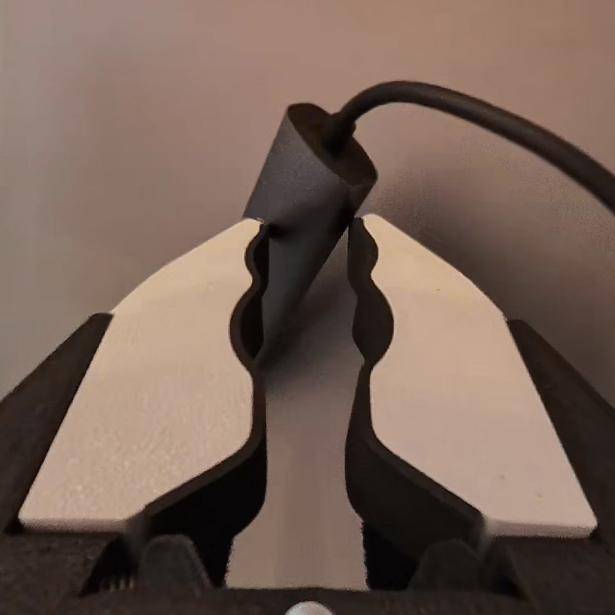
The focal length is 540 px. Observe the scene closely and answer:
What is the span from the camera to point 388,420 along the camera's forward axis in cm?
7.7

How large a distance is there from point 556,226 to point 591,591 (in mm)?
108

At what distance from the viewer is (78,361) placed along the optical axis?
86mm

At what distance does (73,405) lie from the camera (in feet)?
0.26

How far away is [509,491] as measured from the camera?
0.07 metres

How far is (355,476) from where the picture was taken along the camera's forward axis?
80mm

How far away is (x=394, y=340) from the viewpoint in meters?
0.09

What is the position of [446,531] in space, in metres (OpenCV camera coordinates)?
(0.017, 0.026, 0.067)

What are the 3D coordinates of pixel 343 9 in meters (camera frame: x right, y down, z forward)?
(0.012, -0.097, 0.165)

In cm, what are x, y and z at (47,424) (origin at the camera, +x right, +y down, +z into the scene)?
(-3.5, 1.5, 7.6)

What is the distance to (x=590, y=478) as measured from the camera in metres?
0.07

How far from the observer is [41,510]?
66mm

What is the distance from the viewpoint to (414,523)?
0.07 metres
